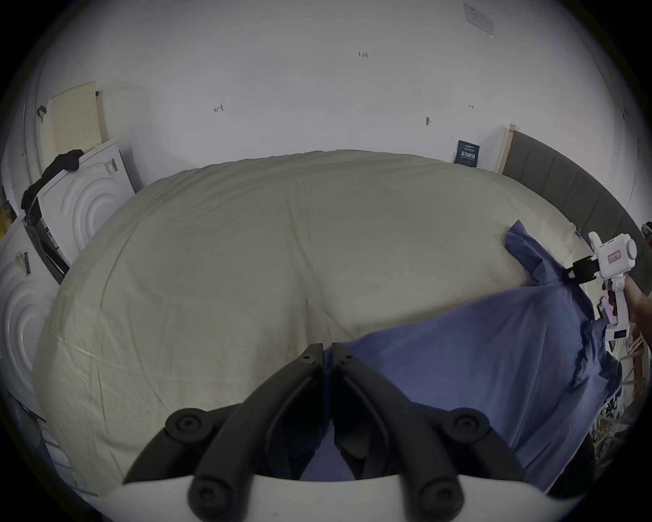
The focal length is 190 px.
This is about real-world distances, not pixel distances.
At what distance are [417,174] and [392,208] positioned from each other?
0.28m

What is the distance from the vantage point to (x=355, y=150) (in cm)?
75.4

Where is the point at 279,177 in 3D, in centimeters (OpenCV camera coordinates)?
(-12.7, -22.9, 48.7)

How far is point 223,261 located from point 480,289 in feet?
1.25

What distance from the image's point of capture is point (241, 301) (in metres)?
0.22

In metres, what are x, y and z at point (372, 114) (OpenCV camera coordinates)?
(0.204, -0.658, 0.687)

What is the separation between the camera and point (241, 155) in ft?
2.53

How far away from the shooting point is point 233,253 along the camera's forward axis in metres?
0.27

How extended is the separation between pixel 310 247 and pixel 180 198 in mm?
472

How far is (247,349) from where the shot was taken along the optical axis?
0.18 meters

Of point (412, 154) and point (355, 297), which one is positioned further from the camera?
point (412, 154)

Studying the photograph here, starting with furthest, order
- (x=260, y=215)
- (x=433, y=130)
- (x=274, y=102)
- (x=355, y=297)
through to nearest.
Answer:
1. (x=433, y=130)
2. (x=274, y=102)
3. (x=260, y=215)
4. (x=355, y=297)

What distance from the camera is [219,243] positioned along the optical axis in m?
0.29

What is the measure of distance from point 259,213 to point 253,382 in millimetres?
296

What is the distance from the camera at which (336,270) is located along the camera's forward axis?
0.822 ft

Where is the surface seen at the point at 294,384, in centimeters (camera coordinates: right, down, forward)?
(-1.3, 5.0, 6.9)

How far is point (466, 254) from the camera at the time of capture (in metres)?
0.27

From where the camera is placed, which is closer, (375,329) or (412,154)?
(375,329)

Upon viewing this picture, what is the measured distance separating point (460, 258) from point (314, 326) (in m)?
0.25

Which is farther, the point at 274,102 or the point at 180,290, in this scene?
the point at 274,102

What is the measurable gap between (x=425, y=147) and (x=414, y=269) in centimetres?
89.6

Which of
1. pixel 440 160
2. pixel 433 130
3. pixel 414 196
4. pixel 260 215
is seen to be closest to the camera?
pixel 260 215

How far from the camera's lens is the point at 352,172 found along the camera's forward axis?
0.51m
